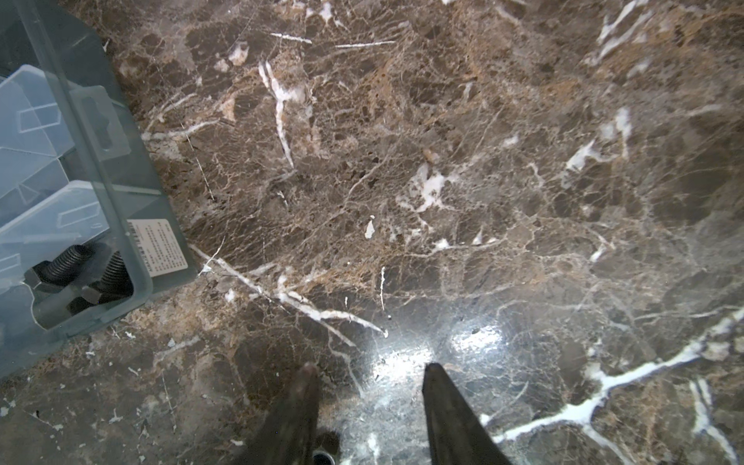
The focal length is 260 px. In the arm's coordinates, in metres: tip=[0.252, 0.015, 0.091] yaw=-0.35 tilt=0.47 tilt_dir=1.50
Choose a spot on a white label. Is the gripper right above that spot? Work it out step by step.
White label: pixel (153, 235)
Where the gripper would land: (389, 308)
Error right in the image ~ -0.147 m
Error up in the image ~ 0.045 m
Image right, in the arm's axes = (cos(yaw), sin(yaw)) = (cos(-0.35), sin(-0.35)) = (0.939, -0.343)
Image up, in the arm's axes = (-sin(yaw), cos(yaw)) = (0.343, 0.939)
Move = error right * image right + error up * image up = -0.147 * (0.939, -0.343) + 0.045 * (0.343, 0.939) = (-0.123, 0.093) m
New position = tip + move = (0.252, 0.015) + (-0.123, 0.093) = (0.129, 0.108) m
Length of the move = sqrt((-0.123)**2 + 0.093**2) = 0.154 m
Lined up (within 0.02 m)? 0.154 >= 0.02, so no
